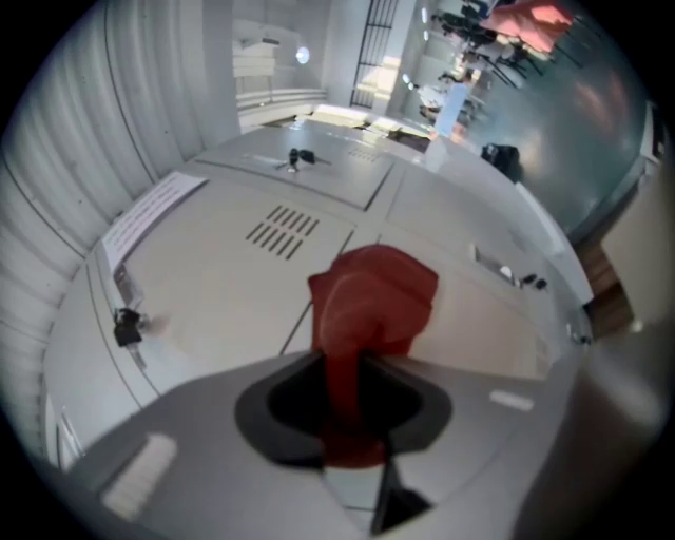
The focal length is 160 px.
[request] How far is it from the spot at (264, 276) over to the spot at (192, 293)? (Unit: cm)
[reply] about 7.4 cm
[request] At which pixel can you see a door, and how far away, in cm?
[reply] (222, 284), 12.8 cm
